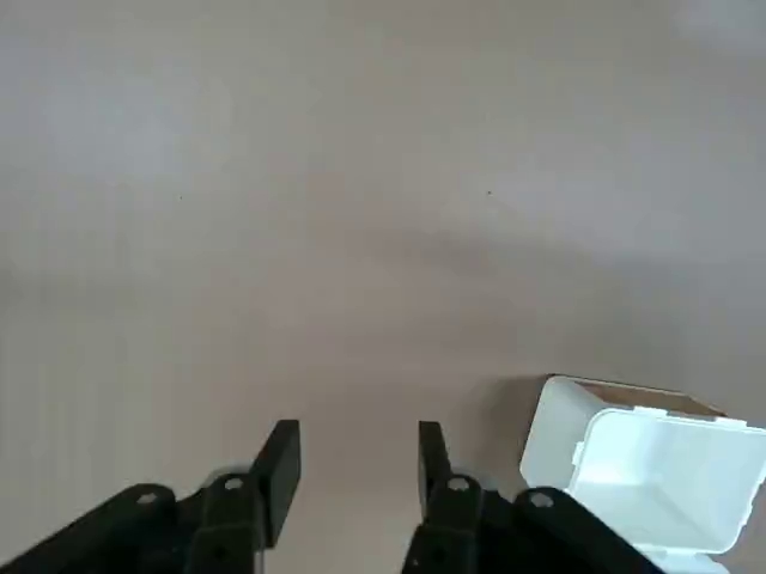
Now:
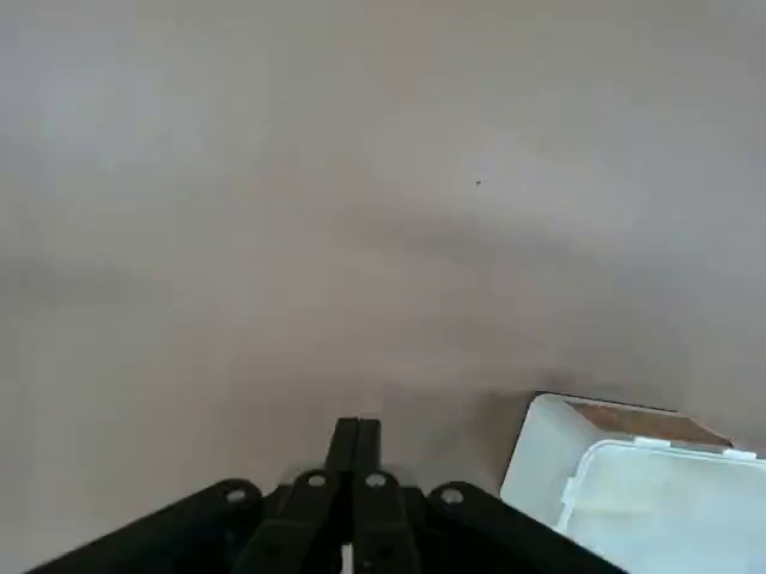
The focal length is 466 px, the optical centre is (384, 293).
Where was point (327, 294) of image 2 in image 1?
[365, 290]
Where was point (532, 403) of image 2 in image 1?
[545, 384]
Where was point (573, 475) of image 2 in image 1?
[582, 440]
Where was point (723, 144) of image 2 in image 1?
[707, 151]
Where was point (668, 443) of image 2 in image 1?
[665, 412]
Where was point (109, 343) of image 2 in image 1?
[185, 335]
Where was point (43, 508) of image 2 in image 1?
[130, 477]
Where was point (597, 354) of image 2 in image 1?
[603, 340]
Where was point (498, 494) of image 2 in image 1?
[518, 468]
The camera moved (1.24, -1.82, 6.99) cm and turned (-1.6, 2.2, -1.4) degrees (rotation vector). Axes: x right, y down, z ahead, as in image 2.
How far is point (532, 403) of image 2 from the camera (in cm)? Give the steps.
In image 1: (545, 384)
Lens distortion: small
Without the rotation = (545, 384) rotated by (1.6, -2.2, 1.4) degrees = (522, 373)
Shift in y = 373 - 403 = -30 px
Pixels from centre = 373 - 293 = 80 px
Depth = (focal length × move down - pixels from centre × move ahead) / shift = (466 × (-1.82) - 80 × 6.99) / (-30) = (-848.12 - 559.2) / (-30) = -1407.32 / (-30) = 46.9 cm
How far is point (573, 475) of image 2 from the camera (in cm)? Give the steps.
In image 1: (582, 440)
Lens distortion: small
Without the rotation = (582, 440) rotated by (1.6, -2.2, 1.4) degrees = (556, 428)
Shift in y = 428 - 475 = -47 px
Pixels from centre = 428 - 293 = 135 px
Depth = (focal length × move down - pixels from centre × move ahead) / shift = (466 × (-1.82) - 135 × 6.99) / (-47) = (-848.12 - 943.65) / (-47) = -1791.77 / (-47) = 38.1 cm
